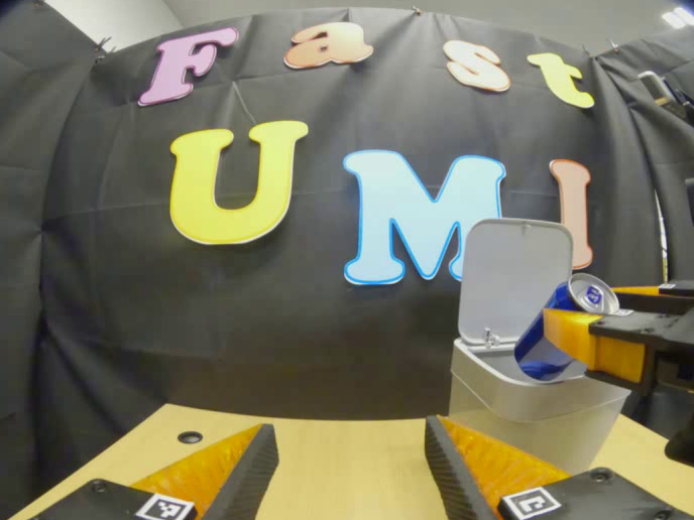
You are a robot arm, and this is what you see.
Input: What's the range from the camera to the point at (272, 313)?
Options: 148 millimeters | 323 millimeters | 706 millimeters
Output: 706 millimeters
Input: what depth is the point at (214, 285) at
Options: 703 millimeters | 1231 millimeters
Output: 703 millimeters
Input: camera to the point at (344, 363) distance pls
Options: 158 millimeters | 334 millimeters | 75 millimeters | 707 millimeters
Output: 707 millimeters
Input: What is the direct line distance between the point at (127, 215) and the point at (272, 313)?
Options: 323 millimeters | 495 millimeters | 759 millimeters
Output: 495 millimeters
